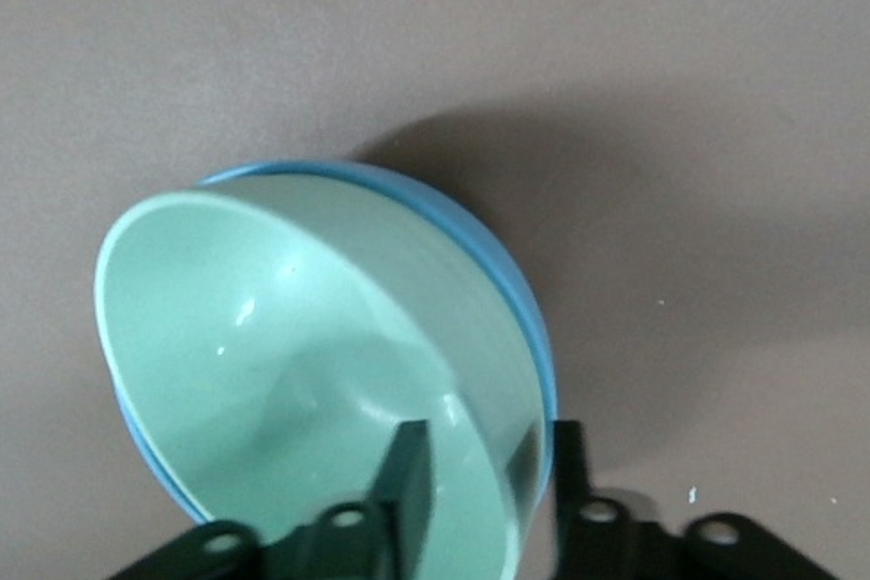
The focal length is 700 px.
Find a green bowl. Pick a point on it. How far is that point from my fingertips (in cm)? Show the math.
Where the fingertips would meet: at (488, 459), depth ≈ 16.4 cm
Green bowl: at (289, 315), depth ≈ 21.4 cm
Ahead = object depth − fingertip depth = 21.4 − 16.4 = 5.0 cm
Right of the fingertips ≈ -6.5 cm
Down from the fingertips ≈ -2.6 cm
Straight-line distance = √(ahead² + right² + down²) = √(5.0² + (-6.5)² + (-2.6)²) = 8.6 cm
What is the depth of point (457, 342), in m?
0.144
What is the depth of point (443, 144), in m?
0.218
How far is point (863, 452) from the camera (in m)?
0.220
